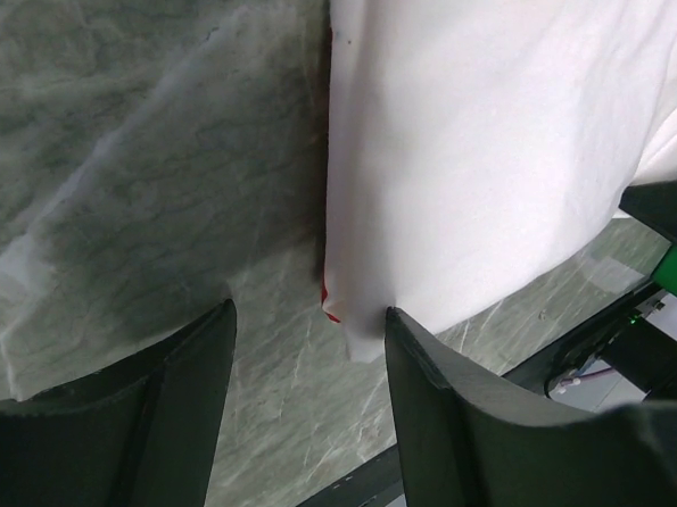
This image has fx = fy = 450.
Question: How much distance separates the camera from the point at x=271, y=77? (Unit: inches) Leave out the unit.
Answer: 4.5

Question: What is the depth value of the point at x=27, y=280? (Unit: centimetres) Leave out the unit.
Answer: 10.8

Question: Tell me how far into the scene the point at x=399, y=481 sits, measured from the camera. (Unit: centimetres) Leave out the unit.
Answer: 39.3

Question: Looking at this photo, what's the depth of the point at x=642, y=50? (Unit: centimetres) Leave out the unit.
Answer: 16.8

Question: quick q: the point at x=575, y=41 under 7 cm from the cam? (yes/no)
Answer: No.

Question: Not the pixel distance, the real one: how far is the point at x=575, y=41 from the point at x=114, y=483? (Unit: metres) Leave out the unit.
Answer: 0.166

